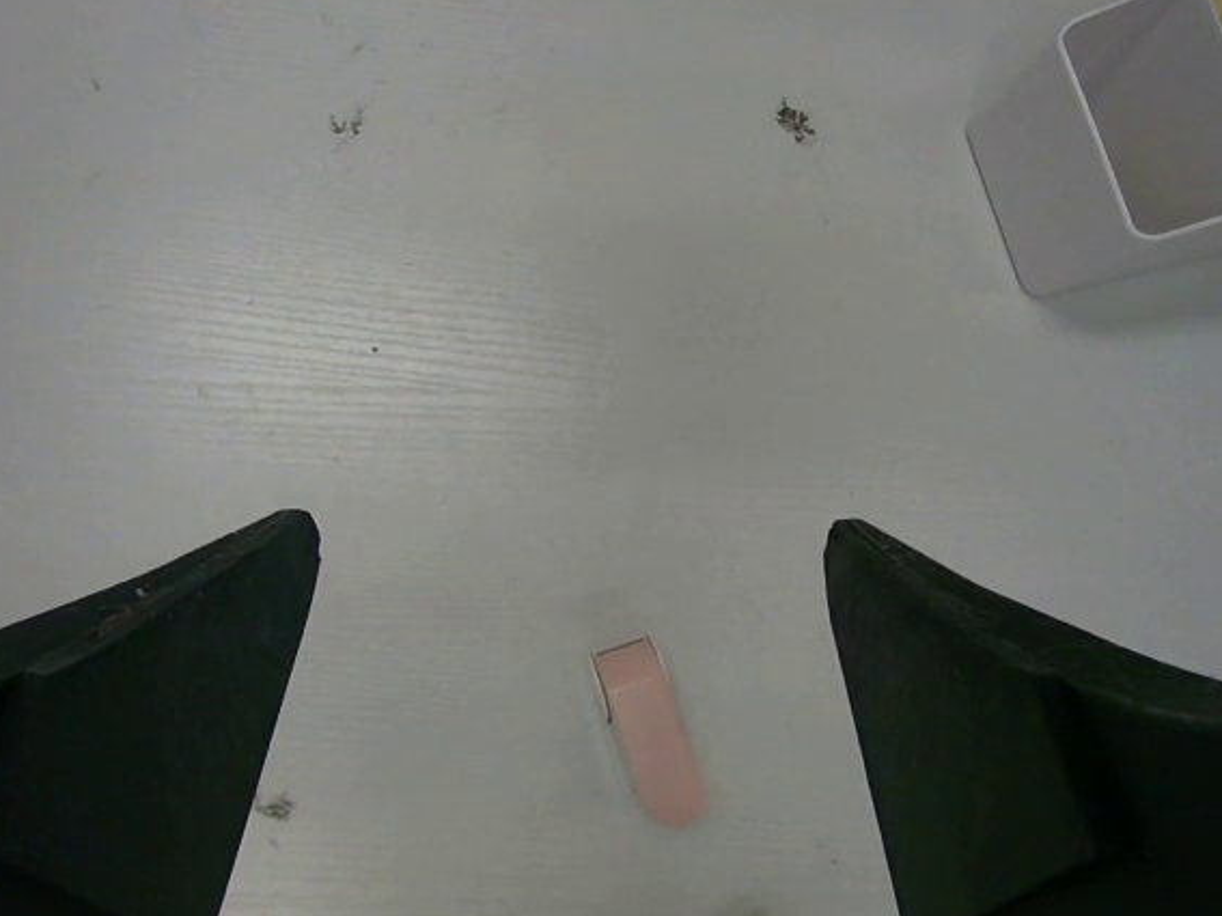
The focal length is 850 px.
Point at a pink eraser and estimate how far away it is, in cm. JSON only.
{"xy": [641, 708], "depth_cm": 29.9}
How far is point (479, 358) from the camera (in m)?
0.345
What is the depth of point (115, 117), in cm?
34.4
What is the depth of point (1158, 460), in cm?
37.6
